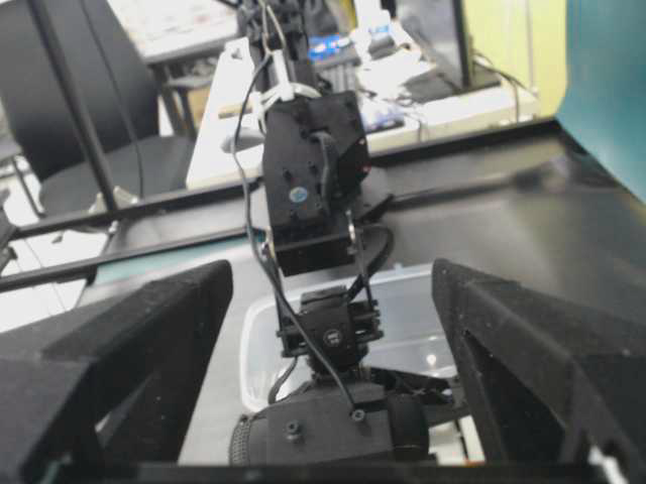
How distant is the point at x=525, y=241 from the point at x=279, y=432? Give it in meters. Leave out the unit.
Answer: 0.465
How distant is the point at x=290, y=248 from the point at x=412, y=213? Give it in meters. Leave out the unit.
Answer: 0.423
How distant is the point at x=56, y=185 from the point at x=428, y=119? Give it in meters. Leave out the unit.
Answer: 1.024
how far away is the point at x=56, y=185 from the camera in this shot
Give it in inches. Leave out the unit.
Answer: 66.6
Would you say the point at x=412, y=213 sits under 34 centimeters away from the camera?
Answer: no
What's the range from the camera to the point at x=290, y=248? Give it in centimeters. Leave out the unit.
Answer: 39.1
